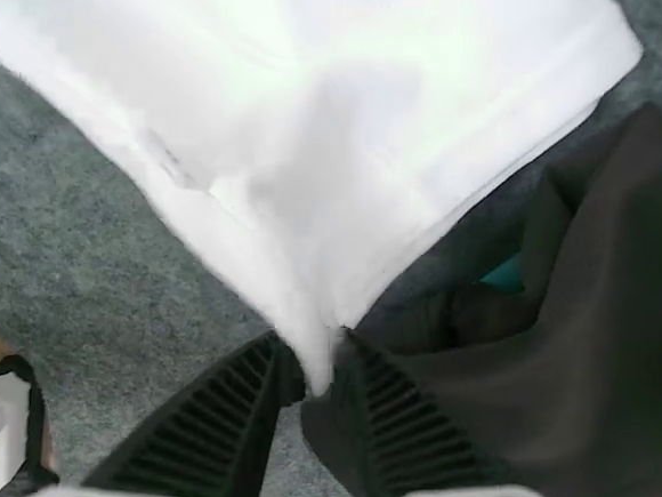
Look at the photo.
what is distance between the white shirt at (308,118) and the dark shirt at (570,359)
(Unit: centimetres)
Approximately 10.5 cm.

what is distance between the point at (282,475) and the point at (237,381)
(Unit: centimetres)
Approximately 16.0 cm.

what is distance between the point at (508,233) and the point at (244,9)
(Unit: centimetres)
Approximately 11.8 cm.

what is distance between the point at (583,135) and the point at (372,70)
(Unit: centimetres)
Approximately 7.9 cm.

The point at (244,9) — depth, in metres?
Approximately 0.150 m.

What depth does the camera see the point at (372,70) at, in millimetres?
Approximately 153 mm.

